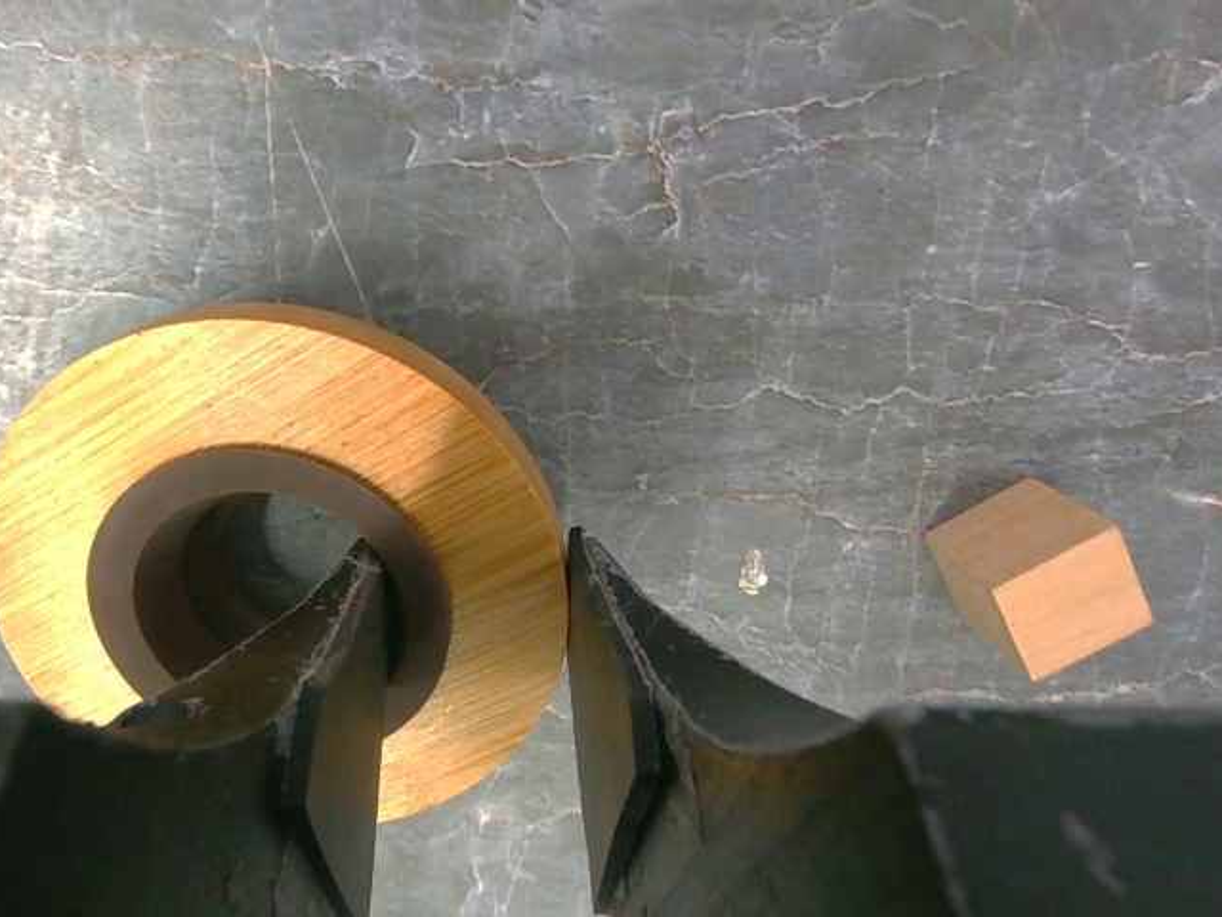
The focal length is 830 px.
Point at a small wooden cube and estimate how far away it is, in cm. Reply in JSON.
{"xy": [1032, 554], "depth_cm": 15.4}
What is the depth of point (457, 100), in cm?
14.1
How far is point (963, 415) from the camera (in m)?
0.167
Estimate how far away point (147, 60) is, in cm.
13.6
